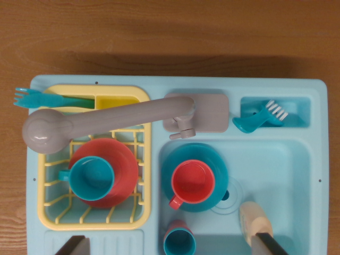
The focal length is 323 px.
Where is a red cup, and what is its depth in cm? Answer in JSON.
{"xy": [192, 182], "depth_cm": 47.7}
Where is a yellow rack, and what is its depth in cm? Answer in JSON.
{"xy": [141, 175], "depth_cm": 45.3}
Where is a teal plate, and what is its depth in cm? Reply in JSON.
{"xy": [213, 159], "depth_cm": 47.2}
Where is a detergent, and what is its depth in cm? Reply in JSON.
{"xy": [253, 218], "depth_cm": 41.6}
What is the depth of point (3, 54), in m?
0.52
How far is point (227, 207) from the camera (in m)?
0.48
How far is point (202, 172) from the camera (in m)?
0.47
